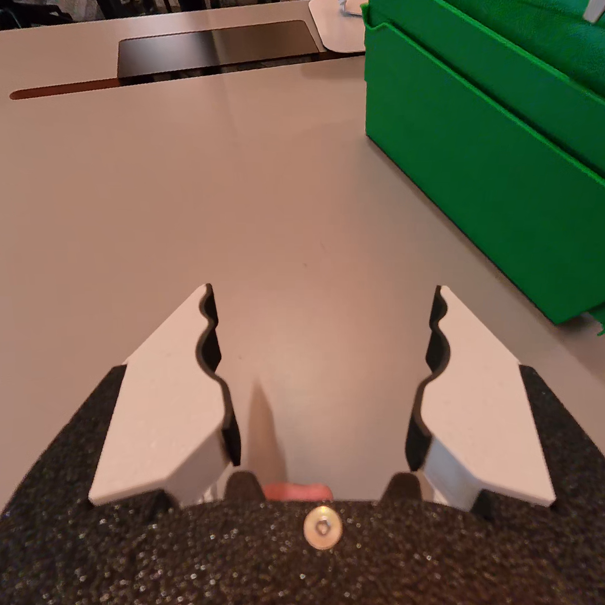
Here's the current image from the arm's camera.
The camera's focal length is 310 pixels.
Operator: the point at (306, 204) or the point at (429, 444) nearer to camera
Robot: The point at (429, 444)
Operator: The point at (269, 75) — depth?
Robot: Approx. 40.2 centimetres
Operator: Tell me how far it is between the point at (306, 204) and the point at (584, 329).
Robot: Approx. 24.7 centimetres
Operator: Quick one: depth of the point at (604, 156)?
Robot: Approx. 14.6 centimetres
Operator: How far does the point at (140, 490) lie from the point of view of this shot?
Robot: Approx. 6.0 centimetres
